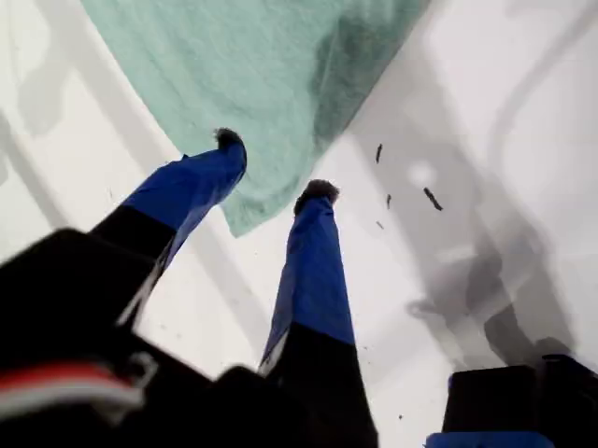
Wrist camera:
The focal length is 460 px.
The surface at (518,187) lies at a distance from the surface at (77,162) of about 34 cm.
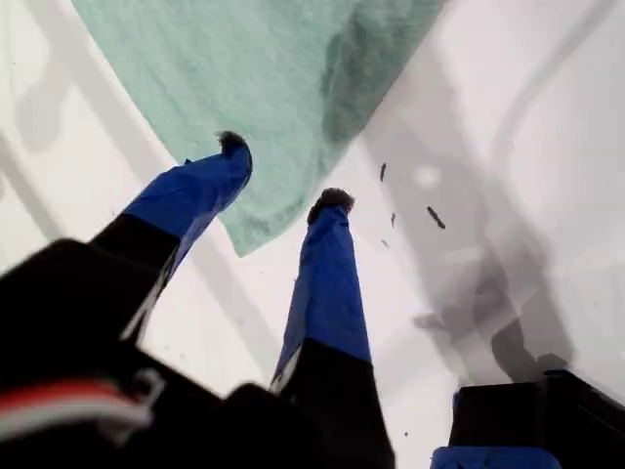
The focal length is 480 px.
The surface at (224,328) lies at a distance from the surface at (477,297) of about 20 cm.
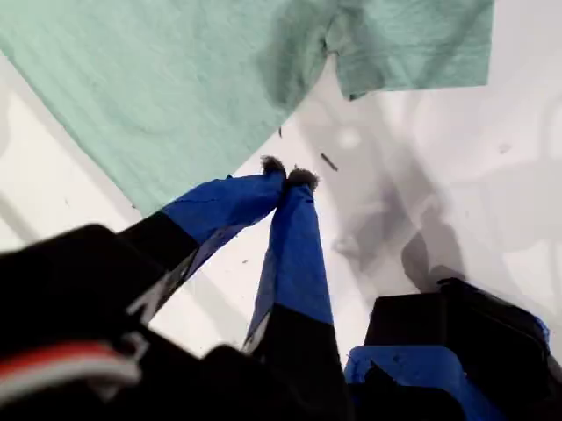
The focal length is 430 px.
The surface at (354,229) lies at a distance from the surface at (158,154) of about 16 cm.
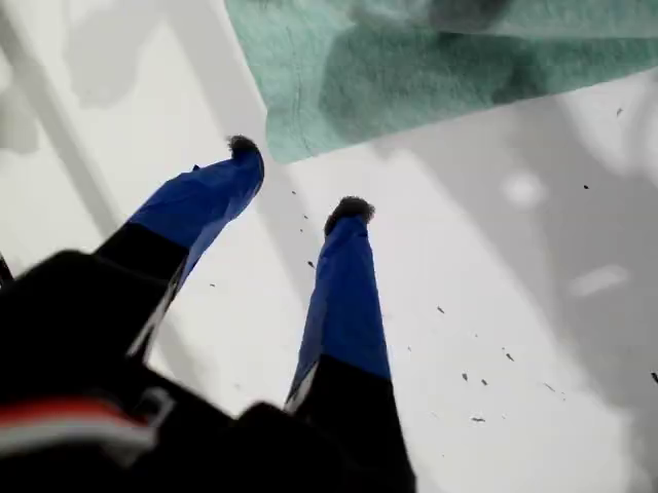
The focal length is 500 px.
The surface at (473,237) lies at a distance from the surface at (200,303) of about 19 cm.
